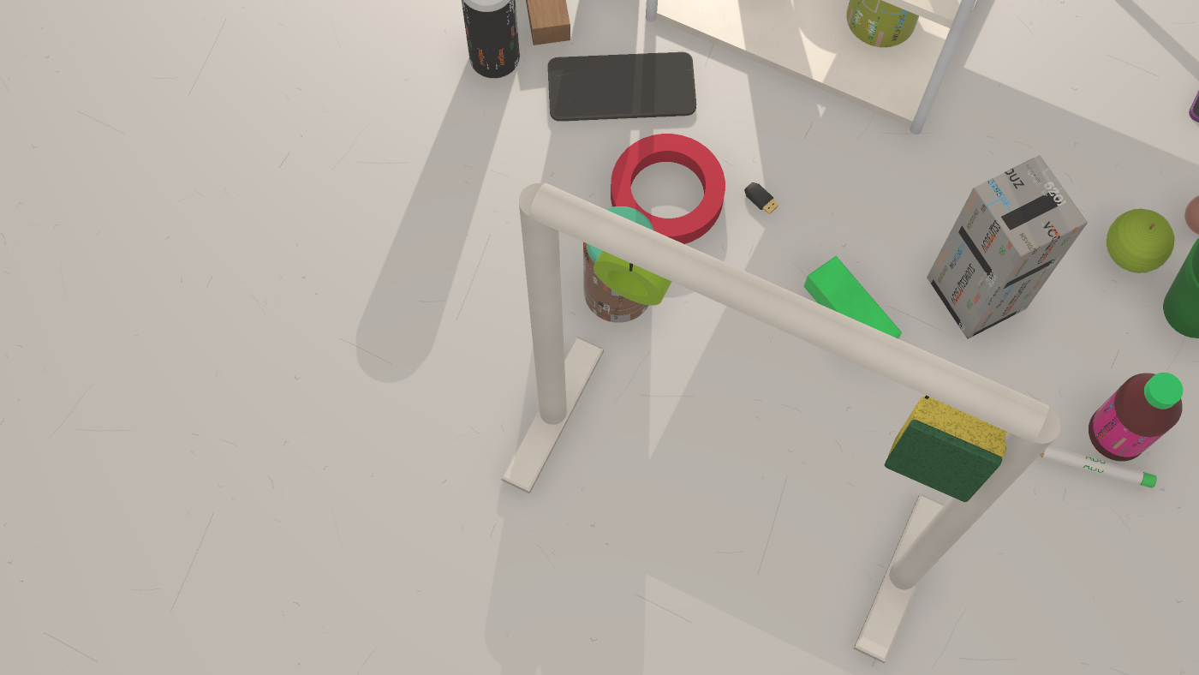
1. Q: distance between the bottle at pixel [1136, 415] and the sponge at pixel [946, 449]?
[A] 1.4 ft
[B] 0.8 ft
[A]
2. checking depth order, the sponge at pixel [946, 449] or the block at pixel [847, 296] nearer the camera?
[A] the block
[B] the sponge
[B]
3. Camera distance of the bottle at pixel [1136, 415]?
[A] 9.1 ft
[B] 4.5 ft
[B]
